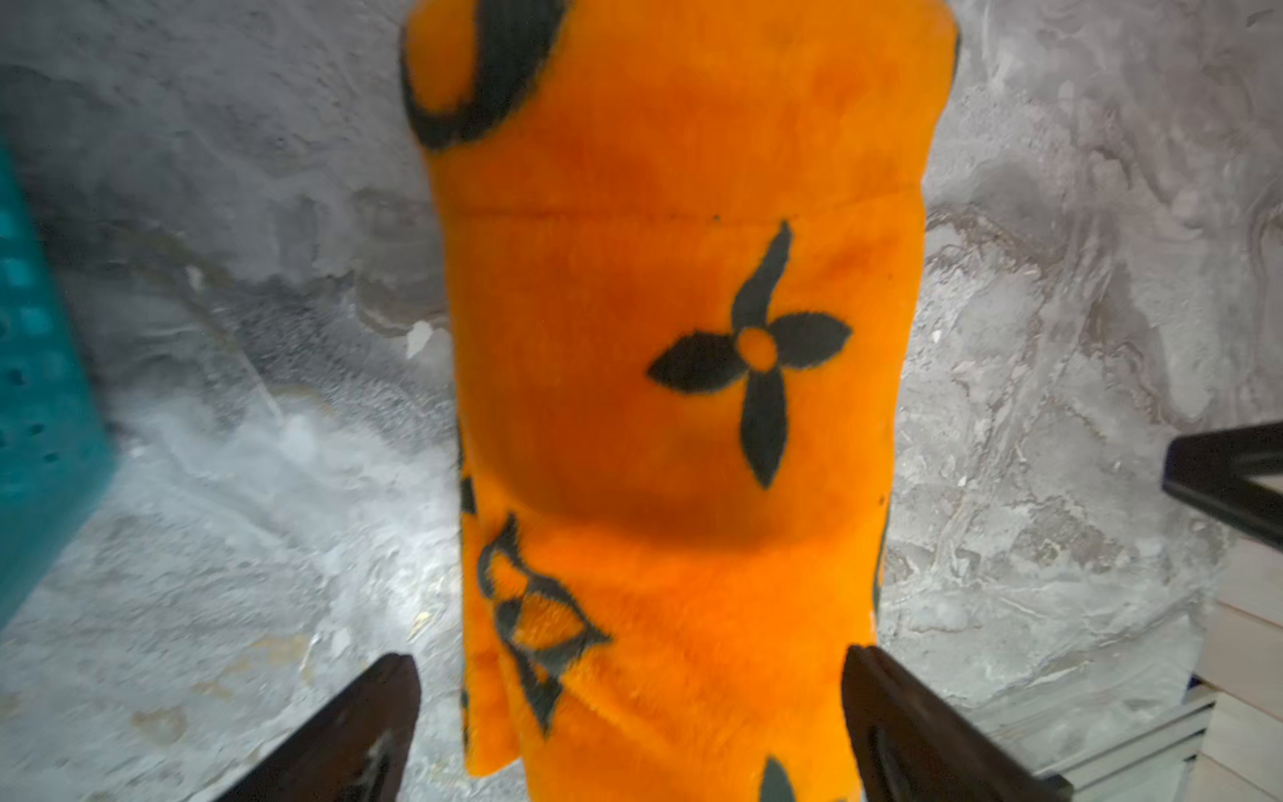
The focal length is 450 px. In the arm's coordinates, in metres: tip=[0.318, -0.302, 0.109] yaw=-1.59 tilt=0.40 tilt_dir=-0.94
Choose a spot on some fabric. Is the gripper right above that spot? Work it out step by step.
Fabric: pixel (674, 154)
Where the gripper would land: (598, 567)
Error right in the picture ≈ 0.016 m
Error up in the picture ≈ 0.098 m
Picture right, in the arm's axes = (cos(yaw), sin(yaw)) = (cos(-1.59), sin(-1.59)) = (-0.019, -1.000)
Picture up, in the arm's axes = (-sin(yaw), cos(yaw)) = (1.000, -0.019)
Move = error right × picture right + error up × picture up = 0.016 × (-0.019, -1.000) + 0.098 × (1.000, -0.019) = (0.098, -0.018) m
New position = tip + move = (0.318, -0.302) + (0.098, -0.018) = (0.416, -0.320) m
Length of the move = √(0.098² + (-0.018)²) = 0.100 m
Lined up (within 0.02 m)? 0.100 ≥ 0.02, so no
